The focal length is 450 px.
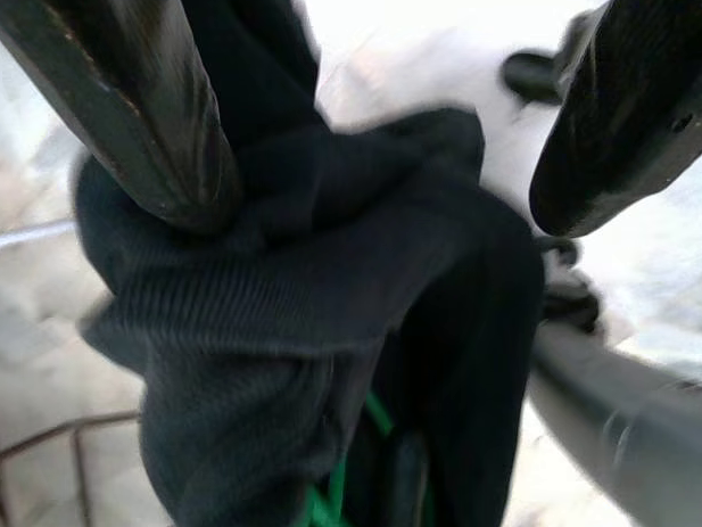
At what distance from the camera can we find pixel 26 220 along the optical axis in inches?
35.02

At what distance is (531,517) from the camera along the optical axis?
921 mm

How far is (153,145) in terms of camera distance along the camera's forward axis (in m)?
0.063

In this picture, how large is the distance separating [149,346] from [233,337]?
0.64 inches

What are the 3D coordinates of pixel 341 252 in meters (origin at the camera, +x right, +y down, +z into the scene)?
(-0.002, -0.002, 0.092)

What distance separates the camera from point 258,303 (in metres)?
0.080

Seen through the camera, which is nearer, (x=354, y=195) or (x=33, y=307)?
(x=354, y=195)

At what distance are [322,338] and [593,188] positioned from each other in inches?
2.21

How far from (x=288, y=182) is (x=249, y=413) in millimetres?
47

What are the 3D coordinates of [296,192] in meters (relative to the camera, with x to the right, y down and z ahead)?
(-0.011, -0.015, 0.094)

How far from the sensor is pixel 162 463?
0.297 feet

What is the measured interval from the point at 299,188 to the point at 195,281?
0.030 metres

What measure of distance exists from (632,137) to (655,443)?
22.2 centimetres

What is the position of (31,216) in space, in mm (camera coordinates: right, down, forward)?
(-637, -93, 886)

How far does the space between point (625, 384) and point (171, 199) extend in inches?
11.14

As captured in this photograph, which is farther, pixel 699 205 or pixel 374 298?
pixel 699 205

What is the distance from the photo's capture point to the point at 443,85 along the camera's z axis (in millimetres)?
686

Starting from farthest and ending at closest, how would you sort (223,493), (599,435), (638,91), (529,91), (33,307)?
(33,307)
(529,91)
(599,435)
(223,493)
(638,91)

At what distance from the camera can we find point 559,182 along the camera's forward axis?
9.0 cm

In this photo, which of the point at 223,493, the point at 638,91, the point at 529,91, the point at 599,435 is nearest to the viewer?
the point at 638,91

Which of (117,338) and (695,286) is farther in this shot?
(695,286)

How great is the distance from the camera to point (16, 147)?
851 mm

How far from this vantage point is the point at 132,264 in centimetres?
8.0
